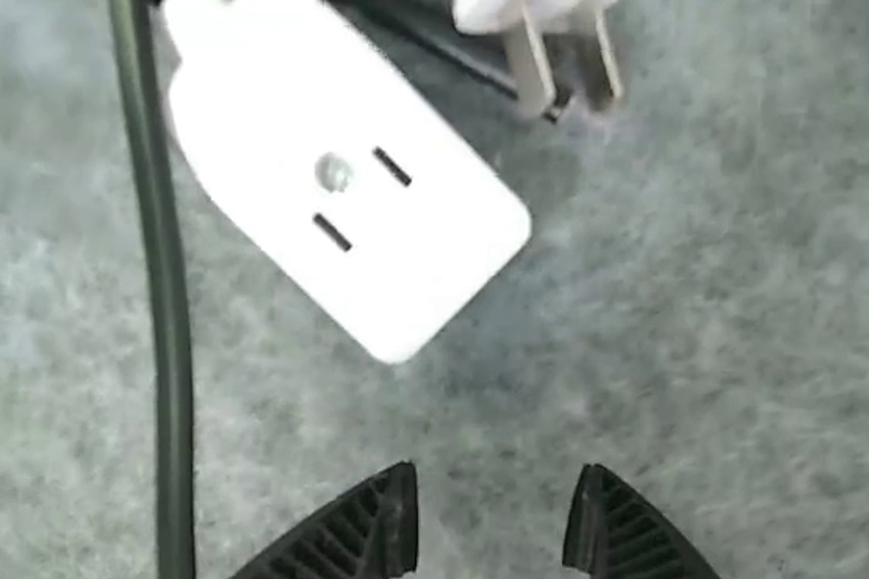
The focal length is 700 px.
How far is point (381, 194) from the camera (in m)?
0.098
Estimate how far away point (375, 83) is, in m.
0.095
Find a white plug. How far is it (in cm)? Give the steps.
Location: (307, 136)
Endpoints: (240, 227), (397, 70)
Size in pixels = √((397 − 240)² + (227 − 70)²) = 222 px
Physical size ≈ 3.0 cm
Distance from the camera = focal length × physical size / size in pixels = 700 × 3.0 / 222 = 9.5 cm
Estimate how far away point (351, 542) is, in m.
0.108
